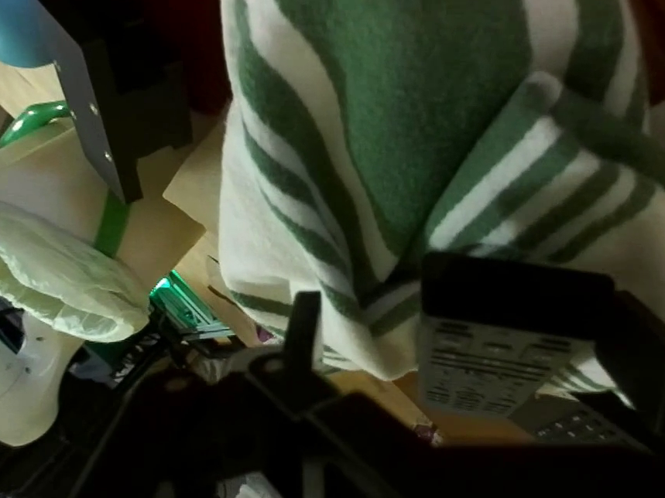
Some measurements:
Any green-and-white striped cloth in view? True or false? True.
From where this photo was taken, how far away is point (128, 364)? Around 1415 mm.
